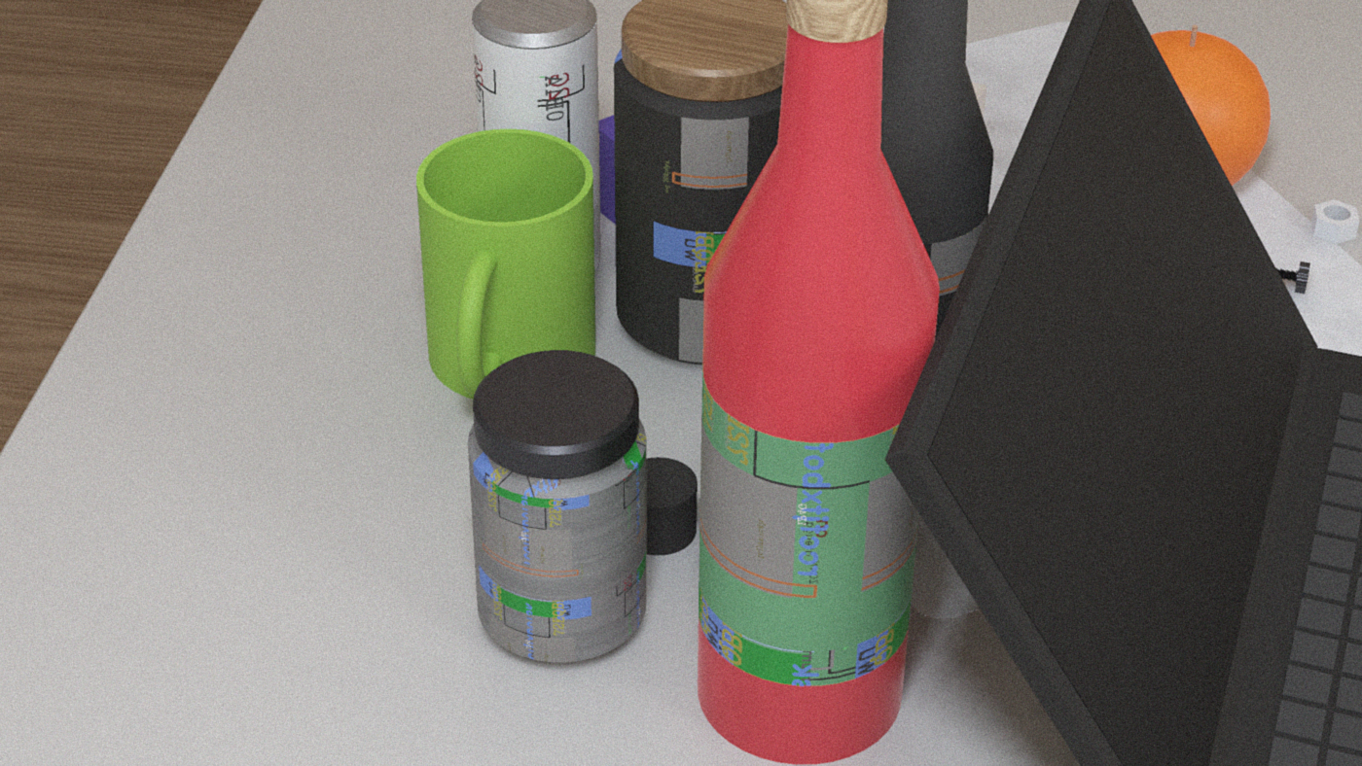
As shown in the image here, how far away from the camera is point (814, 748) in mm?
870

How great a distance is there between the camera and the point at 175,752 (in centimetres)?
87.7

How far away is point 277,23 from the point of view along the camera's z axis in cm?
128.5

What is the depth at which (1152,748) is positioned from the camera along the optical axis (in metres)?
0.816

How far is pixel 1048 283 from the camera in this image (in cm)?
84.8

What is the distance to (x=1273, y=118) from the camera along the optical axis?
1.220 metres

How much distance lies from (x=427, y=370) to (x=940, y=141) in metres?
0.265

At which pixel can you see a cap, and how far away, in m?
[670,505], 0.947 m

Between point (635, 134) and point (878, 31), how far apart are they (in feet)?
0.931

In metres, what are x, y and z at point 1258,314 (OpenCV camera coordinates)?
(0.237, -0.028, 1.004)

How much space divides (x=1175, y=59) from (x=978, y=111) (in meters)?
0.232

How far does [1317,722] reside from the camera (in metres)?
0.876

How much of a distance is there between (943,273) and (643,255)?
14.6 centimetres

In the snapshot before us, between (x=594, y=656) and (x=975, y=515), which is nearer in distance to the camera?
(x=975, y=515)

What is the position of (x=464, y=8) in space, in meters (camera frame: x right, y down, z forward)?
(-0.115, -0.200, 1.300)

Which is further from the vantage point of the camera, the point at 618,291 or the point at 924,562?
the point at 618,291

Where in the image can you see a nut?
(1335, 222)

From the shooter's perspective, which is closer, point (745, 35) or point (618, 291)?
point (745, 35)

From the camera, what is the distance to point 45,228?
8.199 ft
